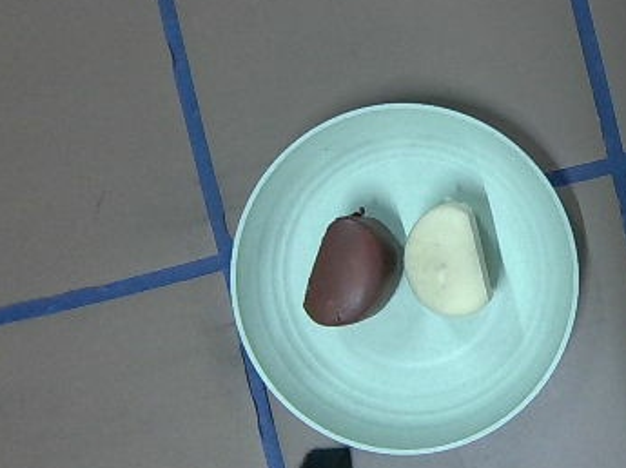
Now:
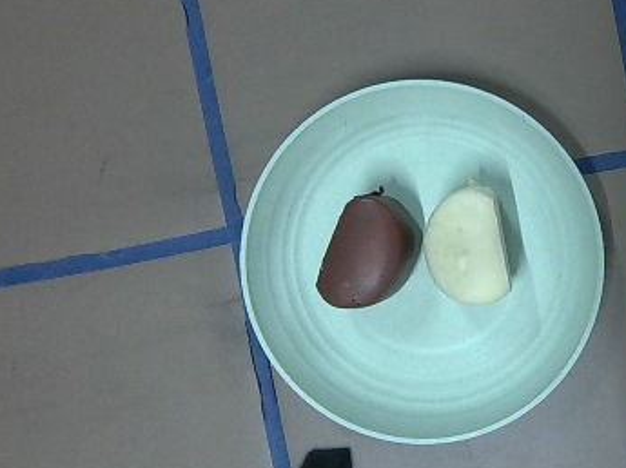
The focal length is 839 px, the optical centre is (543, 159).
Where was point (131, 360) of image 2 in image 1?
[133, 387]
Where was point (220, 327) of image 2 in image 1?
[216, 351]
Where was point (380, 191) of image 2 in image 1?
[361, 212]
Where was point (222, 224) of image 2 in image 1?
[213, 252]
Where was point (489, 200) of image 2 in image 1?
[464, 215]
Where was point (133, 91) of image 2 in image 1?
[125, 129]
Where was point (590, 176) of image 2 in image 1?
[563, 188]
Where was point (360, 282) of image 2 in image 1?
[344, 299]
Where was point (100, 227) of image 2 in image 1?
[99, 261]
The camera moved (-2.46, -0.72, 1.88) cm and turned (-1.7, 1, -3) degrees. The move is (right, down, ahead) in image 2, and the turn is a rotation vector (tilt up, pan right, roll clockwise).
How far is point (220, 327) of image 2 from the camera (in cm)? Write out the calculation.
Match in image 1: (216, 351)
Lens distortion: small
Corrected for the turn = (216, 351) rotated by (1.7, -1, 3) degrees = (192, 309)
Shift in x = 192 − 220 = -28 px
Pixels from centre = 192 − 543 = -351 px
Depth = (focal length × move right − pixels from centre × move ahead) / shift = (839 × (-2.46) − (-351) × 1.88) / (-28) = (-2063.94 − (-659.88)) / (-28) = -1404.06 / (-28) = 50.1 cm
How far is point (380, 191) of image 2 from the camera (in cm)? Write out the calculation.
Match in image 1: (361, 212)
Lens distortion: small
Corrected for the turn = (361, 212) rotated by (1.7, -1, 3) degrees = (344, 177)
Shift in x = 344 − 380 = -36 px
Pixels from centre = 344 − 543 = -199 px
Depth = (focal length × move right − pixels from centre × move ahead) / shift = (839 × (-2.46) − (-199) × 1.88) / (-36) = (-2063.94 − (-374.12)) / (-36) = -1689.82 / (-36) = 46.9 cm
